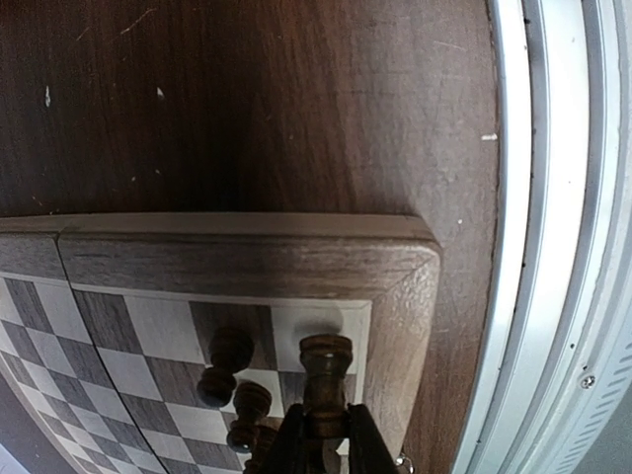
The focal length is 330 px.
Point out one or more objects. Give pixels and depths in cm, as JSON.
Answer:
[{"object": "metal rail", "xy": [533, 247], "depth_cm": 11.8}, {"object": "board", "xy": [246, 265], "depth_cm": 10.1}]

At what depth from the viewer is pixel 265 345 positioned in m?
0.114

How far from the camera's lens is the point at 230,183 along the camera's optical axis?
0.381 ft

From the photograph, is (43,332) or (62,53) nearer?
(62,53)

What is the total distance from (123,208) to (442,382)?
0.557 ft

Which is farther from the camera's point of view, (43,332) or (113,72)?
(43,332)

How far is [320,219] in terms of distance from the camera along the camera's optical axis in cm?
11.2

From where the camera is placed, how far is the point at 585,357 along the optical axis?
139mm

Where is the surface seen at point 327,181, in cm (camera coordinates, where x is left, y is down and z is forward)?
(-0.1, -2.3, 11.4)

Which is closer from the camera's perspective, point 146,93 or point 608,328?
point 146,93

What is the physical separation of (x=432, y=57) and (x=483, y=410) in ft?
0.584

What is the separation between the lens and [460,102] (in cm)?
9.9

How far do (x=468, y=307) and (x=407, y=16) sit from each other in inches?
4.55

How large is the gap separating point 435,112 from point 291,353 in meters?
0.098

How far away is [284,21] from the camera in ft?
0.301

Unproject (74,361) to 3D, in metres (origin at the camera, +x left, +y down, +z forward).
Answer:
(0.130, 0.059, 0.132)

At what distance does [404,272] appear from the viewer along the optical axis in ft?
0.325

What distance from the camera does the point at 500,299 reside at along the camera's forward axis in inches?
5.08
